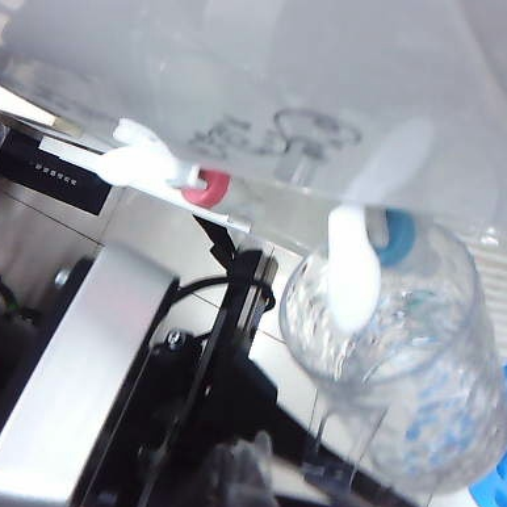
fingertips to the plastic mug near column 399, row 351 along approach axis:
3.5 inches
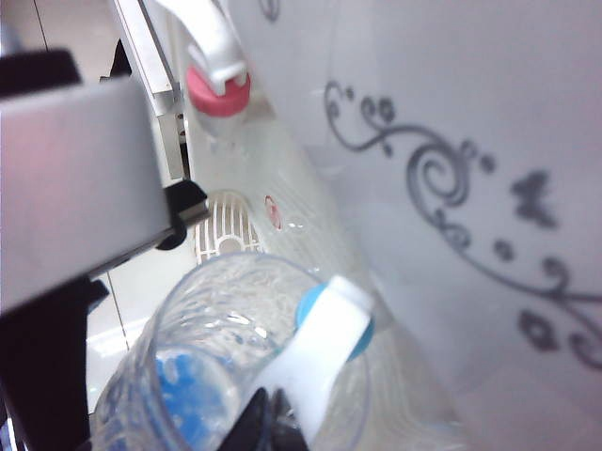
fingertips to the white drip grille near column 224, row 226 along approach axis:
9.6 inches
